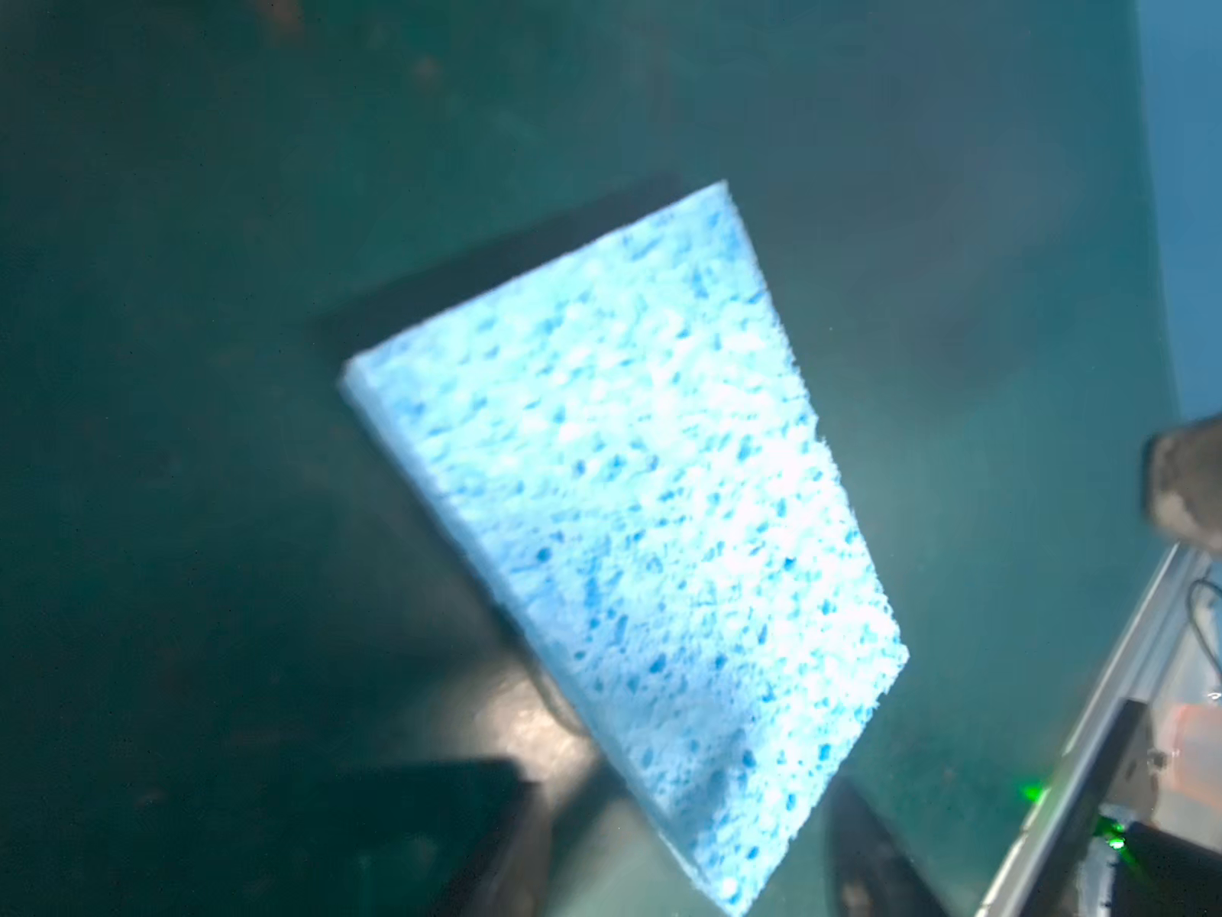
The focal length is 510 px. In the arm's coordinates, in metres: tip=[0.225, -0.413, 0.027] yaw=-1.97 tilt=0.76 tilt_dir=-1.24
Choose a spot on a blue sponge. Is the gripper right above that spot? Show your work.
Blue sponge: at (590, 412)
Where the gripper would land: (680, 799)
Offset right in the picture ≈ -0.018 m
Offset up in the picture ≈ 0.064 m
Picture right, in the arm's axes = (cos(yaw), sin(yaw)) = (cos(-1.97), sin(-1.97)) = (-0.389, -0.921)
Picture up, in the arm's axes = (-sin(yaw), cos(yaw)) = (0.921, -0.389)
Move = offset right × picture right + offset up × picture up = -0.018 × (-0.389, -0.921) + 0.064 × (0.921, -0.389) = (0.066, -0.008) m
New position = tip + move = (0.225, -0.413) + (0.066, -0.008) = (0.291, -0.421) m
Distance to move = √(0.066² + (-0.008)²) = 0.066 m
Lined up (within 0.02 m)? 0.066 ≥ 0.02, so no
